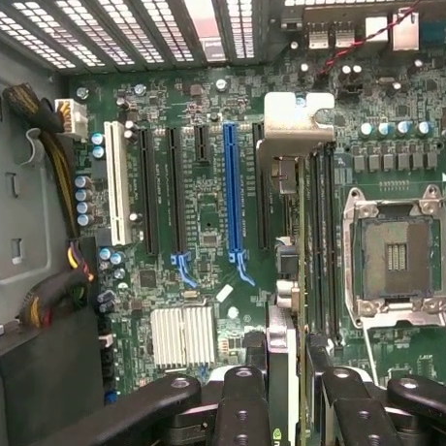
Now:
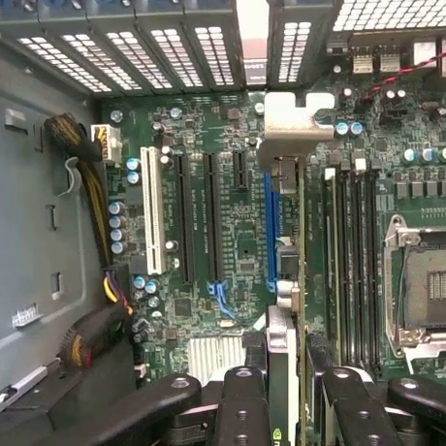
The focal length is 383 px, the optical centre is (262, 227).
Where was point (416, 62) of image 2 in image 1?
[366, 36]
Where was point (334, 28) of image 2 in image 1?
[286, 3]
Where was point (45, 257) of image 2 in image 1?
[4, 222]
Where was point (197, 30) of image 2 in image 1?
out of view
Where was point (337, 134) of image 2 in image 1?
hidden
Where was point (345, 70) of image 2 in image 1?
[303, 46]
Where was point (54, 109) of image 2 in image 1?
[14, 80]
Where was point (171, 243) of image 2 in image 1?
[134, 215]
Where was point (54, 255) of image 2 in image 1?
[15, 221]
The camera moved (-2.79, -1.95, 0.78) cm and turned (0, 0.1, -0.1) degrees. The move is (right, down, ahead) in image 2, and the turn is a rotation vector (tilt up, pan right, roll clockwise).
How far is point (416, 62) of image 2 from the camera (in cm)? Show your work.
Match in image 1: (366, 36)
Lens distortion: small
Without the rotation = (366, 36) rotated by (0, -0.1, 0.1) degrees = (366, 36)
Disparity in x = 366 - 416 = -50 px
Pixels from centre = 366 - 262 = 104 px
Depth = (focal length * move right - pixels from centre * move ahead) / disparity = (383 * (-2.79) - 104 * 0.78) / (-50) = (-1068.57 - 81.12) / (-50) = -1149.69 / (-50) = 23.0 cm
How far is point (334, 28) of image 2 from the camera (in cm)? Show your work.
Match in image 1: (286, 3)
Lens distortion: small
Without the rotation = (286, 3) rotated by (0, -0.1, 0.1) degrees = (286, 3)
Disparity in x = 286 - 334 = -48 px
Pixels from centre = 286 - 262 = 24 px
Depth = (focal length * move right - pixels from centre * move ahead) / disparity = (383 * (-2.79) - 24 * 0.78) / (-48) = (-1068.57 - 18.72) / (-48) = -1087.29 / (-48) = 22.7 cm
